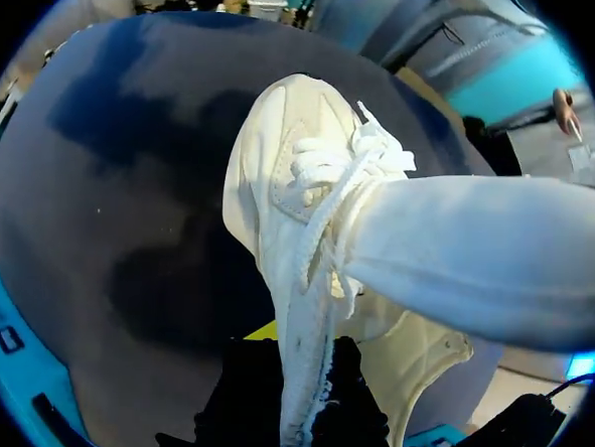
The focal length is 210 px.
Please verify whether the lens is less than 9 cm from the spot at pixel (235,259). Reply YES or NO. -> NO
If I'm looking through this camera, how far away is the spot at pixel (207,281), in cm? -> 18.2
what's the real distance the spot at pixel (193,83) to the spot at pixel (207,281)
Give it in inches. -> 9.4
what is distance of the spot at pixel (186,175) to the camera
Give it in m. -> 0.190
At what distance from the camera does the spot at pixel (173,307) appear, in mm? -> 169
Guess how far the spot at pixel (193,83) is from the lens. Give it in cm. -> 20.3
